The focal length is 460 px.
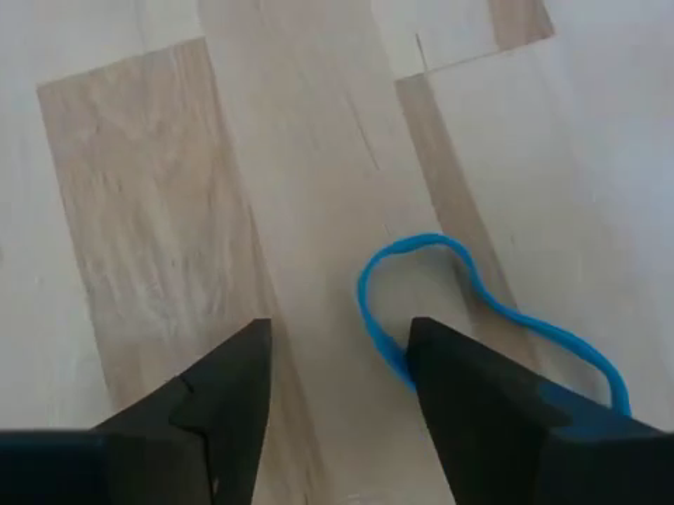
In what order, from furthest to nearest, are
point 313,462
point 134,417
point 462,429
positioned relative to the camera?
1. point 313,462
2. point 462,429
3. point 134,417

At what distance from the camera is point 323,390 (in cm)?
11.5

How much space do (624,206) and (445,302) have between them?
2.09 inches

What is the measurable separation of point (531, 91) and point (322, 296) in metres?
0.08

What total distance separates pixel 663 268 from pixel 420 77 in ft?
0.26

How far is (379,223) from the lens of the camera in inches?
4.72

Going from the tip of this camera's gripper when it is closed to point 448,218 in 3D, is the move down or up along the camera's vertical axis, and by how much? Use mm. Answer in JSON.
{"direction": "up", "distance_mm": 29}

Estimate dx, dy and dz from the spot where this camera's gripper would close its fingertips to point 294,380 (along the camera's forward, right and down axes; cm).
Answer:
(0.5, -1.4, 1.3)

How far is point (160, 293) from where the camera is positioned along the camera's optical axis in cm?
11.6

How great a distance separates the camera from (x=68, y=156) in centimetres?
11.8

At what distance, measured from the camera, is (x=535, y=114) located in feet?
0.41

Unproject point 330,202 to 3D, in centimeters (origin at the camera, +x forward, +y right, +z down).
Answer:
(12.0, -0.2, -1.3)

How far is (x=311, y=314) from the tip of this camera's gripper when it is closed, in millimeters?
12

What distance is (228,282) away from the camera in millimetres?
117

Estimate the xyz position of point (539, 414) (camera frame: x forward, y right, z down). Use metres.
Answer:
(0.063, 0.028, 0.022)

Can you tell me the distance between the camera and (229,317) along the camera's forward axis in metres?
0.12

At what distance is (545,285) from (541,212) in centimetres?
1.9

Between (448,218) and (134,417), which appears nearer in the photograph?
(134,417)

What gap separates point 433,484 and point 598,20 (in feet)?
0.43

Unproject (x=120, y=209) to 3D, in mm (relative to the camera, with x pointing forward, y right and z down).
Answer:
(117, -58, -11)

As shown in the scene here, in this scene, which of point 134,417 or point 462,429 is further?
point 462,429

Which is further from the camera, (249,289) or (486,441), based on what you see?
(249,289)

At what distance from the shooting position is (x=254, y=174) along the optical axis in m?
0.12

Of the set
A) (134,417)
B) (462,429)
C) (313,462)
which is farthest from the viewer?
(313,462)

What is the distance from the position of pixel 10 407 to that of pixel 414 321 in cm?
10.6

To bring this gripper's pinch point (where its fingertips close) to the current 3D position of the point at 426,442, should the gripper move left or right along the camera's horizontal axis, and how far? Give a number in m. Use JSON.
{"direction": "right", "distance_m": 0.020}

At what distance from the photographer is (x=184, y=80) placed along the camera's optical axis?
121 millimetres
